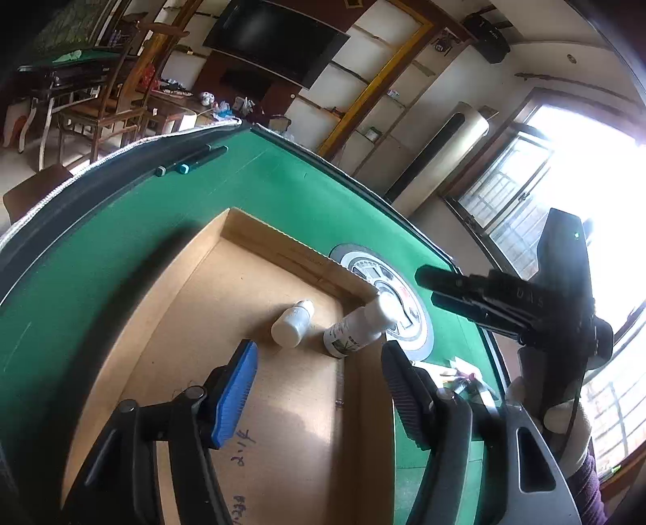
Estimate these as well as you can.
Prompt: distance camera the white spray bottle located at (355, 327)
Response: It's 20.8 centimetres away.

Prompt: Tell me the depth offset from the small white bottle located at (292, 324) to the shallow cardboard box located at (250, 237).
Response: The shallow cardboard box located at (250, 237) is farther by 6.4 centimetres.

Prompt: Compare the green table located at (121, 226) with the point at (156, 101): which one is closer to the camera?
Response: The closer one is the green table located at (121, 226).

